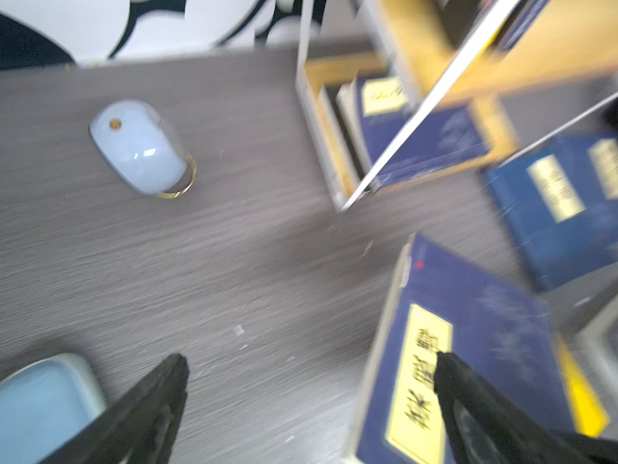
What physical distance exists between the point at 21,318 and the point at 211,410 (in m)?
0.216

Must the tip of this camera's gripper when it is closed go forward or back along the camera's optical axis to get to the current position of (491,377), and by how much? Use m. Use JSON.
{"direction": "forward", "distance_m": 0.086}

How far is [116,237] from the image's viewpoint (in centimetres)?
30.3

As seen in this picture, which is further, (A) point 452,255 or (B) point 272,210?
(B) point 272,210

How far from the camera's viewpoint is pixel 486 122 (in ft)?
1.261

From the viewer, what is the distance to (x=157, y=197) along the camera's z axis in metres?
0.320

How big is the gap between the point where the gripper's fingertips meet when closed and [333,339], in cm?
23.4

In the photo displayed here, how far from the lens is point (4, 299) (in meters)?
0.272

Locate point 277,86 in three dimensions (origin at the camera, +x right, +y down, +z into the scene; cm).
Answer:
(-4.8, -20.8, 38.6)

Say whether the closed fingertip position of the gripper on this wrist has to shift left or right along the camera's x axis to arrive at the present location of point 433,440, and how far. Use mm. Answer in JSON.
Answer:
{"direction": "right", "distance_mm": 68}

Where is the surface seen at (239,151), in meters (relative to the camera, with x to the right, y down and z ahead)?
(-0.095, -0.104, 0.352)

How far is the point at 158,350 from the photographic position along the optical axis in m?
0.284

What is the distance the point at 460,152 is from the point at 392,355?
28.2cm

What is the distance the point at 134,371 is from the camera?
0.908ft

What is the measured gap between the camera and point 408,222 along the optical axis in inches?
14.52

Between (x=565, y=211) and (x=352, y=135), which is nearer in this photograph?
(x=352, y=135)

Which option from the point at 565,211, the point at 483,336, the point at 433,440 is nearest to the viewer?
the point at 433,440

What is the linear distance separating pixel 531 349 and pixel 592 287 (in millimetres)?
324

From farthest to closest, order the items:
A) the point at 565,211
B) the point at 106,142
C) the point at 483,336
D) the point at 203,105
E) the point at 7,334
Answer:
the point at 565,211 → the point at 203,105 → the point at 7,334 → the point at 106,142 → the point at 483,336

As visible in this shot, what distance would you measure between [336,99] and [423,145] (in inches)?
4.89

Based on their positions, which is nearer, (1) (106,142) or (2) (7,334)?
(1) (106,142)

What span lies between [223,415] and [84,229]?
250 millimetres

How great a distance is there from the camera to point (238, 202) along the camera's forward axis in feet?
1.101

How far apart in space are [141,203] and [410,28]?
324mm

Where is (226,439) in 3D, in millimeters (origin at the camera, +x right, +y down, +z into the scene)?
(-86, 201, 277)

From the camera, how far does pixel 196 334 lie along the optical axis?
0.294 metres

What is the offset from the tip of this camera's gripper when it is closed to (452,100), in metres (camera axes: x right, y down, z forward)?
(0.097, -0.130, 0.074)
